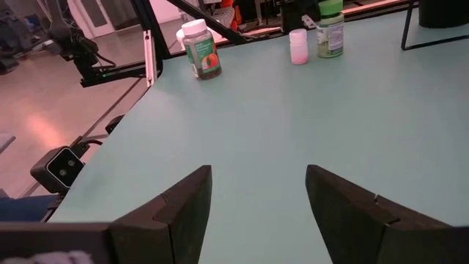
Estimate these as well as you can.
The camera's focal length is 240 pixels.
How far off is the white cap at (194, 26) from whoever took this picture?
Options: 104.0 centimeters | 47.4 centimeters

47.4 centimeters

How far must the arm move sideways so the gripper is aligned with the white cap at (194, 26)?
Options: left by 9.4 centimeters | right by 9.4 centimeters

left by 9.4 centimeters

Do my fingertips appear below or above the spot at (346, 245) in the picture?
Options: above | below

above

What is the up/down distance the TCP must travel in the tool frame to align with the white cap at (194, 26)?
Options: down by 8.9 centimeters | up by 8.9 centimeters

up by 8.9 centimeters

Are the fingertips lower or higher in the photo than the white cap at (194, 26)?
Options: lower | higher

lower

